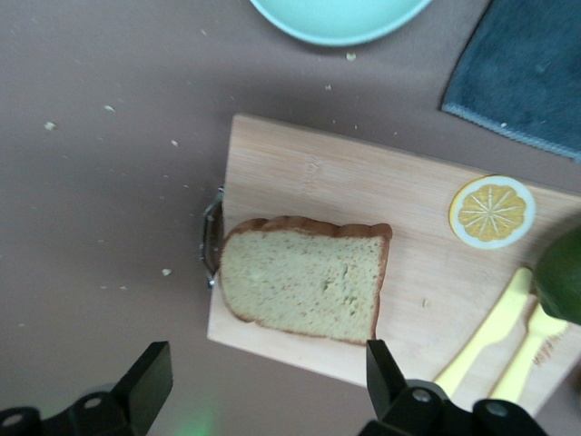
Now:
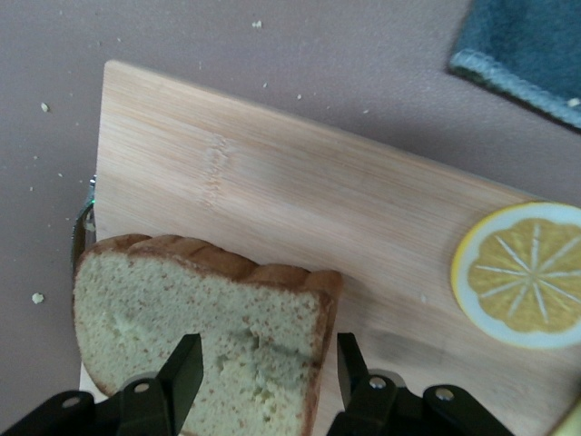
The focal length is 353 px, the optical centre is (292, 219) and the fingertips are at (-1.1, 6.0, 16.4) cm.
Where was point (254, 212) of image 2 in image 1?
[335, 196]
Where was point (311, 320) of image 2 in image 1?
[378, 251]
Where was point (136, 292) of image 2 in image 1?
[267, 252]
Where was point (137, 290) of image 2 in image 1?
[268, 251]
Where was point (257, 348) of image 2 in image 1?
[346, 272]
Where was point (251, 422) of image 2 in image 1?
[343, 317]
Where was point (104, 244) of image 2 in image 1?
[244, 227]
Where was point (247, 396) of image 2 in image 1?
[340, 302]
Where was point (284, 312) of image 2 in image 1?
[362, 249]
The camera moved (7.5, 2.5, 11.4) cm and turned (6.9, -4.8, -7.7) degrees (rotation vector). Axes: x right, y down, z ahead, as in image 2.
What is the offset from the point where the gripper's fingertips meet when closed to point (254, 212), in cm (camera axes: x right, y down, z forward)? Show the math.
Same point in image 1: (335, 196)
Lens distortion: small
With the camera's turn undone = (335, 196) rotated by (-6.9, 4.8, 7.7) degrees = (365, 247)
Disparity in x = 365 - 254 = 111 px
Pixels from centre = 365 - 292 = 73 px
Depth = (focal length · move right - pixels from centre · move ahead) / disparity = (353 · 7.5 - 73 · 11.4) / 111 = (2647.5 - 832.2) / 111 = 1815.3 / 111 = 16.4 cm
Right of the camera = (x - centre x) · depth / focal length = (254 - 292) · 16.4 / 353 = -1.8 cm
Down from the camera = (y - centre y) · depth / focal length = (212 - 219) · 16.4 / 353 = -0.3 cm
From the fingertips = (right, down, depth) - fingertips = (-1.8, -0.3, 16.4) - (-1.1, 6.0, 16.4) = (-0.7, -6.3, 0.0) cm
Between the fingers? no
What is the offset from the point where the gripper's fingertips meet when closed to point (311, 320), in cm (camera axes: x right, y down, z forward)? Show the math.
Same point in image 1: (378, 251)
Lens distortion: small
With the camera's turn undone = (378, 251) rotated by (-6.9, 4.8, 7.7) degrees = (404, 310)
Disparity in x = 404 - 311 = 93 px
Pixels from centre = 404 - 292 = 112 px
Depth = (focal length · move right - pixels from centre · move ahead) / disparity = (353 · 7.5 - 112 · 11.4) / 93 = (2647.5 - 1276.8) / 93 = 1370.7 / 93 = 14.7 cm
Right of the camera = (x - centre x) · depth / focal length = (311 - 292) · 14.7 / 353 = 0.8 cm
Down from the camera = (y - centre y) · depth / focal length = (320 - 219) · 14.7 / 353 = 4.2 cm
From the fingertips = (right, down, depth) - fingertips = (0.8, 4.2, 14.7) - (-1.1, 6.0, 16.4) = (1.9, -1.8, -1.7) cm
Between the fingers? no
